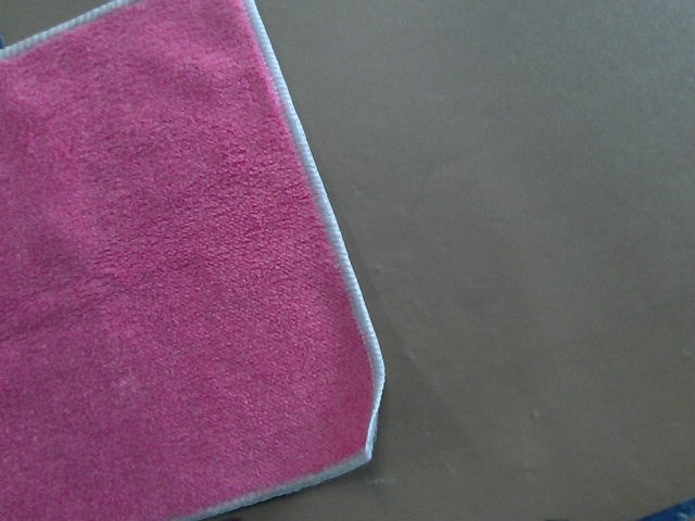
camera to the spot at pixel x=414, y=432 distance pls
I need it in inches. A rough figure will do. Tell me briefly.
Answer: Looks like 9 in.
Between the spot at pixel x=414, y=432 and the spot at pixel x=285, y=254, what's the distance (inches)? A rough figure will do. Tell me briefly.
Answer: Looks like 4 in.
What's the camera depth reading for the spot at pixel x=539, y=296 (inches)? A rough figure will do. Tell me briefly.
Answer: It's roughly 8 in from the lens.
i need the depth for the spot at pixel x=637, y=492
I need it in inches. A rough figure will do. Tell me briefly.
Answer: Maybe 8 in.
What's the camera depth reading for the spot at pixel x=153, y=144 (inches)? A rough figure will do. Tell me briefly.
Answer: Maybe 9 in.
